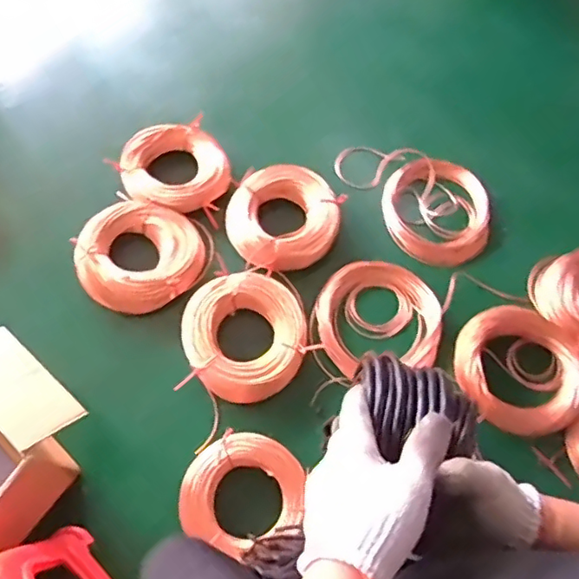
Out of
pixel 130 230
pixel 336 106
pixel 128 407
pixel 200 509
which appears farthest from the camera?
pixel 336 106

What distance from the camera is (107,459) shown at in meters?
1.515

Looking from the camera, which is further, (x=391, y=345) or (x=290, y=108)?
(x=290, y=108)

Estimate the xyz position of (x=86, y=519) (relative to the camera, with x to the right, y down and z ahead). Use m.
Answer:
(-0.514, 0.582, 1.432)

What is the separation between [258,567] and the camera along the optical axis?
3.379ft

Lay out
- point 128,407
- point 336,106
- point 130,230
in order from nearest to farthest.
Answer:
point 128,407, point 130,230, point 336,106

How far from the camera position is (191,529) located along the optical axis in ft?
4.596

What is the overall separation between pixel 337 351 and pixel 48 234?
984 millimetres

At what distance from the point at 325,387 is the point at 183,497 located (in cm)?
47.8

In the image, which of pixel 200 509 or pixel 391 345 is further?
pixel 391 345

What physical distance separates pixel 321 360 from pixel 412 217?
1.859 feet

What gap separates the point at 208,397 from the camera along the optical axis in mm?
1597

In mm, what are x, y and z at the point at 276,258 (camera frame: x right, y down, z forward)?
(-41, -93, 1718)

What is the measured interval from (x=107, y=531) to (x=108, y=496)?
0.086 metres

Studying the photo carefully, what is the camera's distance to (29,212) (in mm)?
1843

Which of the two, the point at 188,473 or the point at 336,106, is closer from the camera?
the point at 188,473

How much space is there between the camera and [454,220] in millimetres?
1818

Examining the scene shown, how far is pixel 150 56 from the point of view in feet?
7.193

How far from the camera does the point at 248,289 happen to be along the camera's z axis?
1.655 m

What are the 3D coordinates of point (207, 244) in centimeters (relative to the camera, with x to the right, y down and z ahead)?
(-26.3, -14.4, 182.2)

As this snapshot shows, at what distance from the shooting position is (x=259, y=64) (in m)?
2.443

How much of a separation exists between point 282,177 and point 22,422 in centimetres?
101.7

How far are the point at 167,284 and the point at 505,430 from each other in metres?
1.028
